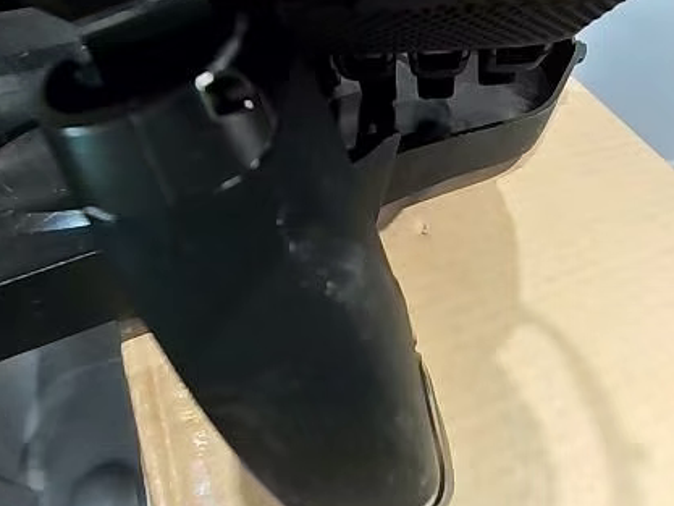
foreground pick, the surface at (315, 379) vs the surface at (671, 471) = surface at (315, 379)
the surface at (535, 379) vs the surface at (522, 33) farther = surface at (535, 379)
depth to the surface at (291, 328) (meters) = 0.069
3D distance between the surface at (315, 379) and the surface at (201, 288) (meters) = 0.021
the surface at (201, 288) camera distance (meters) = 0.066
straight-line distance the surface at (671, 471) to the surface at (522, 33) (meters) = 0.129
